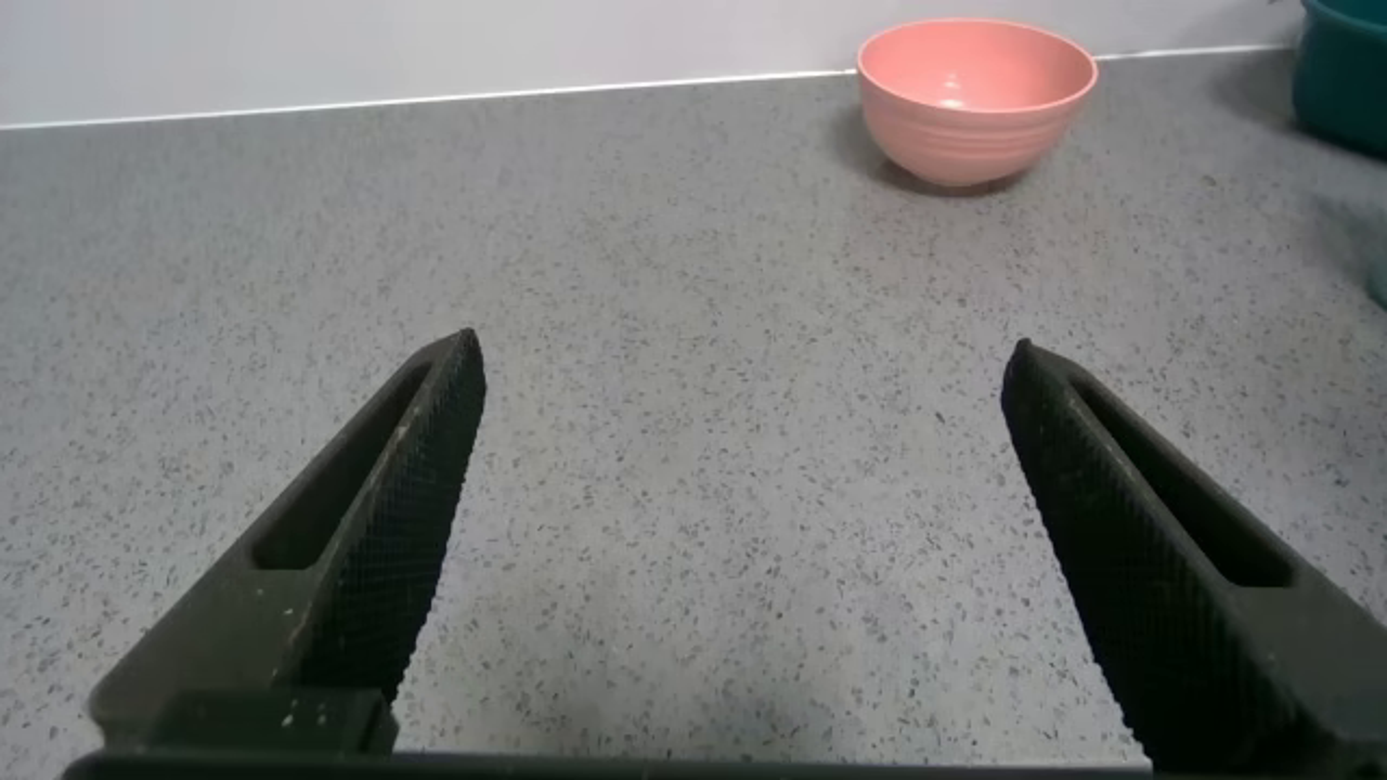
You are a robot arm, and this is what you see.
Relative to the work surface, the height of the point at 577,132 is 0 centimetres.
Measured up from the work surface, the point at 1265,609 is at 19 centimetres.
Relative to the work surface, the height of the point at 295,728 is 20 centimetres.
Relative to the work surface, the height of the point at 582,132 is 0 centimetres.
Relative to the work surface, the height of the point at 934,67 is 5 centimetres.
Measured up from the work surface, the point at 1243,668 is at 19 centimetres.
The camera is 26 centimetres above the work surface.
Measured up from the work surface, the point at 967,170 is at 3 centimetres.
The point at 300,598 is 20 centimetres above the work surface.
